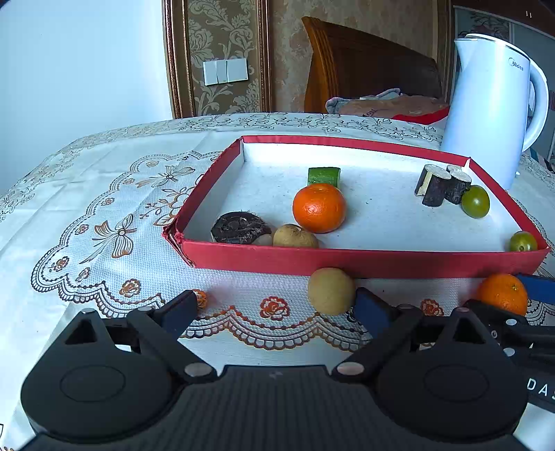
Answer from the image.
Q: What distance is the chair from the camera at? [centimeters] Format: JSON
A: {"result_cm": 113.3}
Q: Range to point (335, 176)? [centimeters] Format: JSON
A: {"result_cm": 22.6}
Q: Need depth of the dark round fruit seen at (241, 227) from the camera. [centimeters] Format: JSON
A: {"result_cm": 18.0}
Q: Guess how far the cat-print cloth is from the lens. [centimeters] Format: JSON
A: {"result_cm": null}
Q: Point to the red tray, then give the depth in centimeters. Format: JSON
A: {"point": [347, 260], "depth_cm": 15.5}
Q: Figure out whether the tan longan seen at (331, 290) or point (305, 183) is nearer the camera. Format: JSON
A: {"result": "tan longan seen at (331, 290)"}
